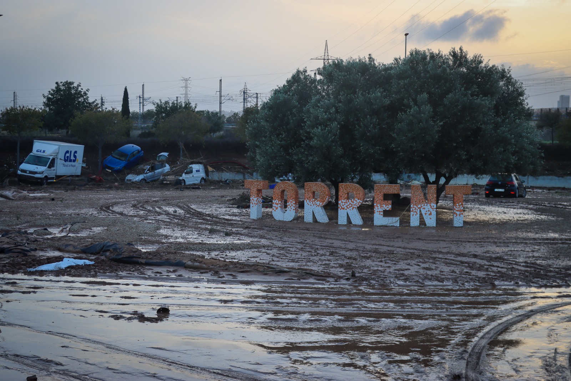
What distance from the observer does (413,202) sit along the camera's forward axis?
17.8m

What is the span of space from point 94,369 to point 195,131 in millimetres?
47212

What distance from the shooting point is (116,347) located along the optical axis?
17.1 feet

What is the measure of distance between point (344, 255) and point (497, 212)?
13797 millimetres

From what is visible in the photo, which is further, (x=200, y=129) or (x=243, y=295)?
(x=200, y=129)

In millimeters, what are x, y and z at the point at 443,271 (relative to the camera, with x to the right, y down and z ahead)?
(3142, 1605, 9641)

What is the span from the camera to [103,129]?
4578 centimetres

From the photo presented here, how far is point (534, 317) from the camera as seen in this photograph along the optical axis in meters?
6.57

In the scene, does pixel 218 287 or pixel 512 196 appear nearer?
pixel 218 287

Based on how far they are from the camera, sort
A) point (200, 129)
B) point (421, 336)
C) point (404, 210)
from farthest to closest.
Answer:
1. point (200, 129)
2. point (404, 210)
3. point (421, 336)

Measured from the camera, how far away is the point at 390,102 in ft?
62.5

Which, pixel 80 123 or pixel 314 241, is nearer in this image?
pixel 314 241

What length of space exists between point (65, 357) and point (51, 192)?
92.2 feet

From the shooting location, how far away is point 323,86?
69.7ft

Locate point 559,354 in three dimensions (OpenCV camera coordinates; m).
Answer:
(2.94, 1.75, 5.18)

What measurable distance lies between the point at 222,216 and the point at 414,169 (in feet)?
26.3

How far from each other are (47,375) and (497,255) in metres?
10.0

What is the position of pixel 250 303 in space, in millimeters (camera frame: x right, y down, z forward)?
(-511, 1638, 7031)

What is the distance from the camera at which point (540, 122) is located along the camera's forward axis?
6234cm

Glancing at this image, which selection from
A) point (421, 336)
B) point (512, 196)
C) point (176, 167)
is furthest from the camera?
point (176, 167)

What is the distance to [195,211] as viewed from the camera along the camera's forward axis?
21828mm

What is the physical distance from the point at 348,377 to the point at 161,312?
116 inches

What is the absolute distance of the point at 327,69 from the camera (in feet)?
67.2
